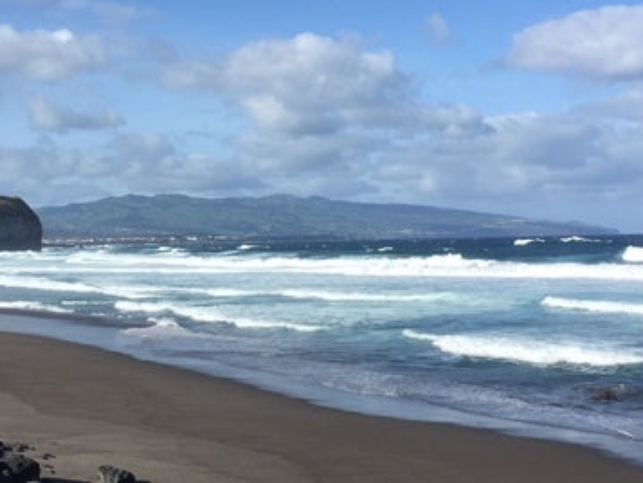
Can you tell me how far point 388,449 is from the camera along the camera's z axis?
10.0 m

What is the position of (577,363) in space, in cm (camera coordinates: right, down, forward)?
(378, 180, 1632)

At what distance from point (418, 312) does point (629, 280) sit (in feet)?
46.4

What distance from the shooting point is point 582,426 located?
1152cm

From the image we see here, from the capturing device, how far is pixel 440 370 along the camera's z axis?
15.8 metres

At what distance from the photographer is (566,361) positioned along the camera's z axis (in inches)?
648

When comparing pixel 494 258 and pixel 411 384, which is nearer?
pixel 411 384

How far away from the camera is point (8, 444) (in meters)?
9.45

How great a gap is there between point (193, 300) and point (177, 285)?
7.90 metres

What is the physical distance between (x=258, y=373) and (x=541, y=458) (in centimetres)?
638

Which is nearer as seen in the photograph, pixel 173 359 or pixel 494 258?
pixel 173 359

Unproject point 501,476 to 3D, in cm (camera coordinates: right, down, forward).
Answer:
(149, 196, 911)

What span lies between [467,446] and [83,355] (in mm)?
8958

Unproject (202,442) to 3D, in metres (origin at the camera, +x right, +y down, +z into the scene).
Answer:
(-1.14, 1.93, 10.30)

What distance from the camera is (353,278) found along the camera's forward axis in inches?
1660

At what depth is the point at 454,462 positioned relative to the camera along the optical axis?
31.5 feet

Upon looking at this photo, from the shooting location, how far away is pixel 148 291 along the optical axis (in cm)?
3545

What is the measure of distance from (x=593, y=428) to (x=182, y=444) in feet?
14.2

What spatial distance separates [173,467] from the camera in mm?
8963

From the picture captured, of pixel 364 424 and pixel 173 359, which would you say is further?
pixel 173 359

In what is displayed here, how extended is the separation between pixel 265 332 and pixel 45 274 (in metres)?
30.3

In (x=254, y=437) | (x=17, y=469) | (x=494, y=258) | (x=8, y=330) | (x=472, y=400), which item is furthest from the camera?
(x=494, y=258)

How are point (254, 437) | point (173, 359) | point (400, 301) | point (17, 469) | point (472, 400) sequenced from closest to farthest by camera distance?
point (17, 469) → point (254, 437) → point (472, 400) → point (173, 359) → point (400, 301)
